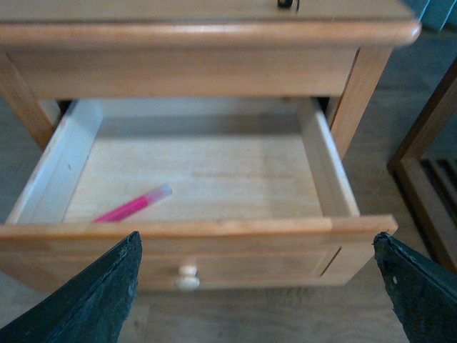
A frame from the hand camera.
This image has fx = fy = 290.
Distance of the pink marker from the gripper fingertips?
29.3 centimeters.
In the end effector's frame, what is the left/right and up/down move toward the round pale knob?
I'd say 4.7 centimeters to the left and 15.3 centimeters down.
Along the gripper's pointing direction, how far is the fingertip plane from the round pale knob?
10.6 centimeters.
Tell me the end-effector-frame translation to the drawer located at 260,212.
The fingertips will meet the drawer located at 260,212 after a gripper-frame move of 3.3 centimeters to the right, 15.6 centimeters down and 21.8 centimeters forward.
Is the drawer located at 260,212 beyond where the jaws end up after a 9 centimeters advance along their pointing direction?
yes
